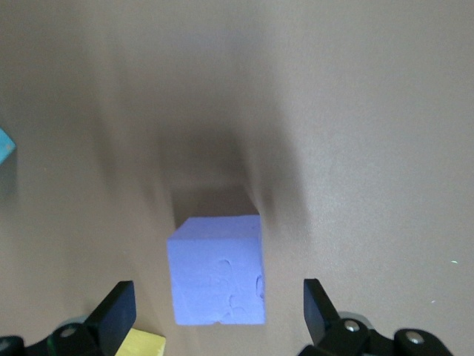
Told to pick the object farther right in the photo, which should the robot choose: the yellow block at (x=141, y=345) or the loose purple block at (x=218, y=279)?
The loose purple block.
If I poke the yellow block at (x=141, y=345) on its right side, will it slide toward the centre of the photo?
No.
